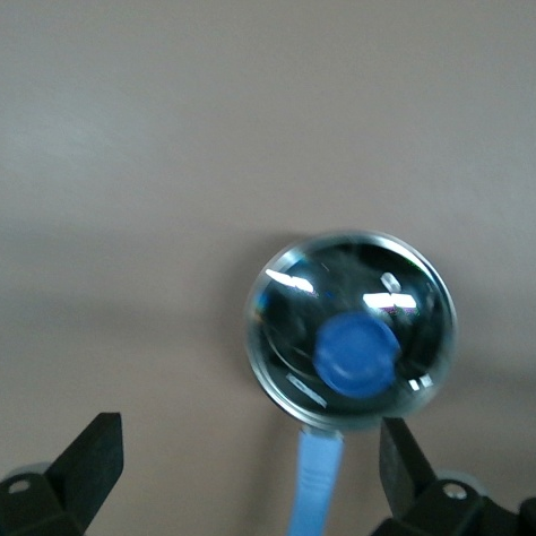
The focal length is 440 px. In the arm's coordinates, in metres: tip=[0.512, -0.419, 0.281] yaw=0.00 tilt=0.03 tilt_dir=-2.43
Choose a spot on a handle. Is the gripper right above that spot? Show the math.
Handle: at (317, 486)
Going straight down, the gripper lands at: (272, 323)
Gap right in the picture: about 0.037 m
Gap up in the picture: about -0.145 m
Picture right, in the arm's axes = (cos(yaw), sin(yaw)) = (cos(0.00), sin(0.00)) = (1.000, 0.000)
Picture up, in the arm's axes = (-sin(yaw), cos(yaw)) = (0.000, 1.000)
Move = gap right * picture right + gap up * picture up = 0.037 * (1.000, 0.000) + (-0.145) * (0.000, 1.000) = (0.037, -0.145) m
New position = tip + move = (0.512, -0.419) + (0.037, -0.145) = (0.549, -0.564) m
Length of the move = sqrt(0.037^2 + (-0.145)^2) = 0.150 m
Lined up (within 0.02 m)? 0.150 >= 0.02, so no
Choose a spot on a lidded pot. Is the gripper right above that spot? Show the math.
Lidded pot: at (287, 339)
Going straight down, the gripper lands at: (272, 323)
Gap right in the picture: about 0.013 m
Gap up in the picture: about -0.016 m
Picture right, in the arm's axes = (cos(yaw), sin(yaw)) = (cos(0.00), sin(0.00)) = (1.000, 0.000)
Picture up, in the arm's axes = (-sin(yaw), cos(yaw)) = (0.000, 1.000)
Move = gap right * picture right + gap up * picture up = 0.013 * (1.000, 0.000) + (-0.016) * (0.000, 1.000) = (0.013, -0.016) m
New position = tip + move = (0.512, -0.419) + (0.013, -0.016) = (0.525, -0.435) m
Length of the move = sqrt(0.013^2 + (-0.016)^2) = 0.021 m
Lined up (within 0.02 m)? 0.021 >= 0.02, so no
